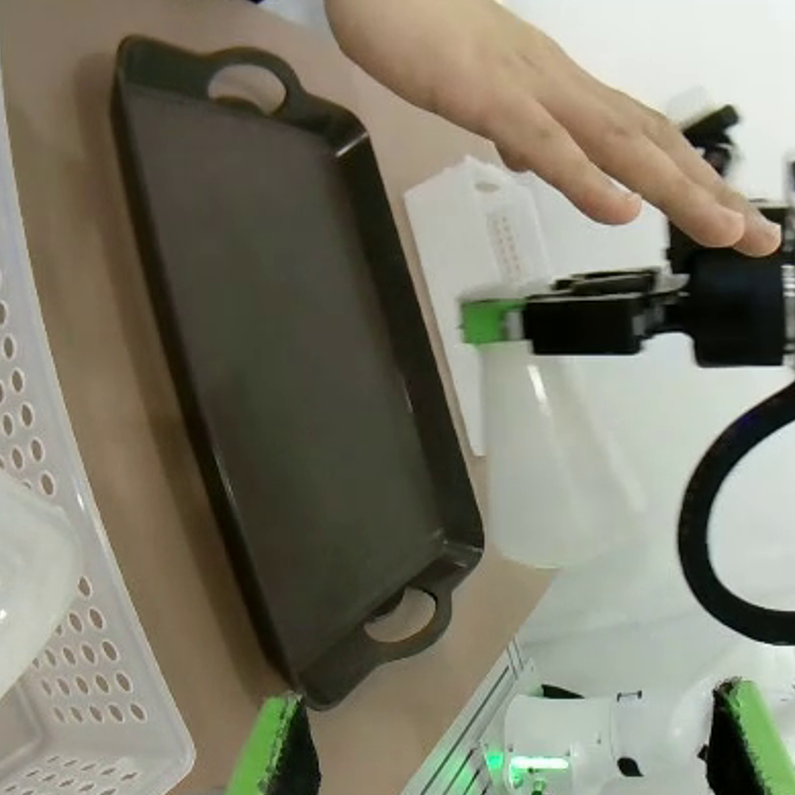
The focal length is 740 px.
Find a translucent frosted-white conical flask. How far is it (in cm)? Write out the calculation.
Position in the image: (560, 493)
Edges: (487, 457), (613, 450)
Span in pixels = √((613 − 487)² + (457 − 450)²) = 126 px
Physical span ≈ 7.7 cm
Depth = focal length × physical span / span in pixels = 740 × 7.7 / 126 = 45.2 cm
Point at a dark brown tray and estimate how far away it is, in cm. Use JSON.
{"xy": [303, 364], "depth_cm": 46.9}
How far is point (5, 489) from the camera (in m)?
0.18
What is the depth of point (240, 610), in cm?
37.6
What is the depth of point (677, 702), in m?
0.94
